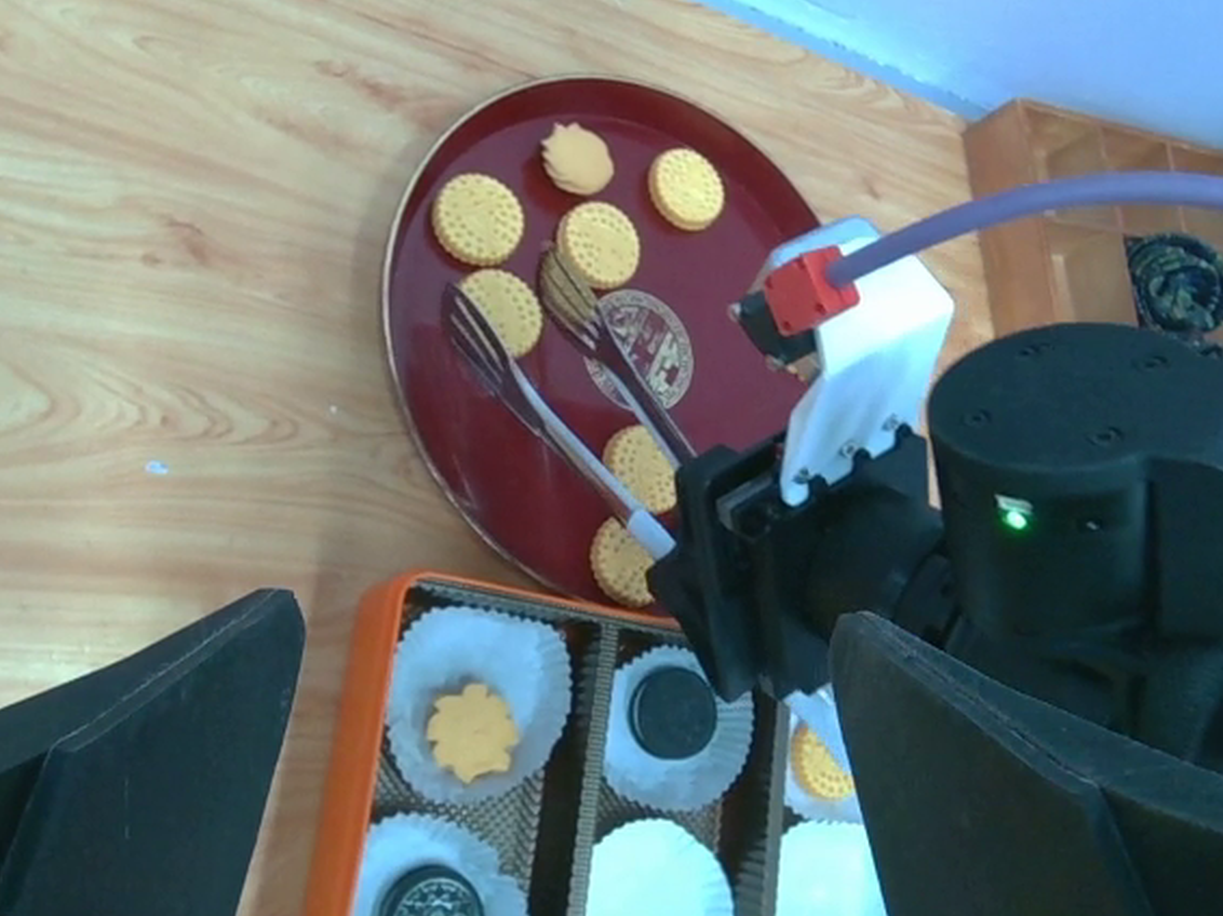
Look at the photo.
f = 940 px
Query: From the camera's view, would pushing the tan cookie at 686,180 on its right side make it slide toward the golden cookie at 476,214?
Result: yes
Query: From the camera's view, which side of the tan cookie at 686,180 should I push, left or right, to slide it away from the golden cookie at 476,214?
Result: left
